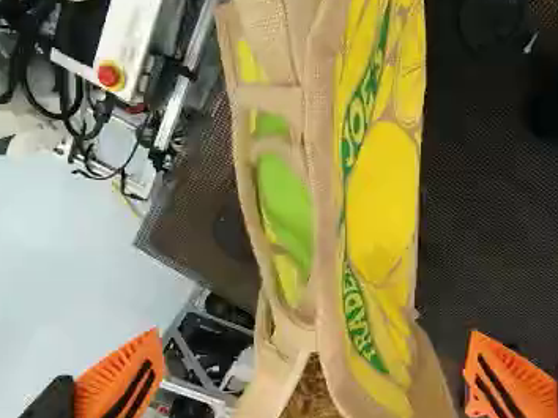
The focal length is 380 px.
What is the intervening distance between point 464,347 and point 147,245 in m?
0.51

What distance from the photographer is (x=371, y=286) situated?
35.3 cm

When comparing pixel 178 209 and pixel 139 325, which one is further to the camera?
pixel 139 325

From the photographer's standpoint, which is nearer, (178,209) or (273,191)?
(273,191)

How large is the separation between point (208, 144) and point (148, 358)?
15.19 inches

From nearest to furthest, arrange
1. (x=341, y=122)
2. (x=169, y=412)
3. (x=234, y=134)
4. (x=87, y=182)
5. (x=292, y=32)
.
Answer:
(x=292, y=32), (x=341, y=122), (x=234, y=134), (x=169, y=412), (x=87, y=182)

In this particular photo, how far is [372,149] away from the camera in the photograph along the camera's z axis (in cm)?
35.3

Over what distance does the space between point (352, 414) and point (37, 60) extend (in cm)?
72.8

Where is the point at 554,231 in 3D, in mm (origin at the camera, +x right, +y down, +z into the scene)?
(380, 29, 487)

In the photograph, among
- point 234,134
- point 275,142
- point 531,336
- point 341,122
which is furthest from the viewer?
point 531,336

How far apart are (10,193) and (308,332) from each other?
1372 mm

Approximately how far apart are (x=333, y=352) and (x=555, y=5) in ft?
1.50

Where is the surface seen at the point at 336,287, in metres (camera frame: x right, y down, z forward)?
(0.039, 0.053, 0.248)

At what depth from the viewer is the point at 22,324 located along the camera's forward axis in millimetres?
1456

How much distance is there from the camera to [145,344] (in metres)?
0.16

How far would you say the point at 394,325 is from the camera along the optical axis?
367 mm

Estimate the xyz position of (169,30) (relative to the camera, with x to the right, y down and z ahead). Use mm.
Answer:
(-165, -270, 640)

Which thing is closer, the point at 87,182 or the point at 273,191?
the point at 273,191

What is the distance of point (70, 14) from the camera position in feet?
2.02

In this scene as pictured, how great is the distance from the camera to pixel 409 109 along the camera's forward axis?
387 millimetres

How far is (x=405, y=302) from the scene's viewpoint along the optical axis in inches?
17.40

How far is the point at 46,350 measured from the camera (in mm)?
1482

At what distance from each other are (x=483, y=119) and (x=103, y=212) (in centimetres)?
115.4
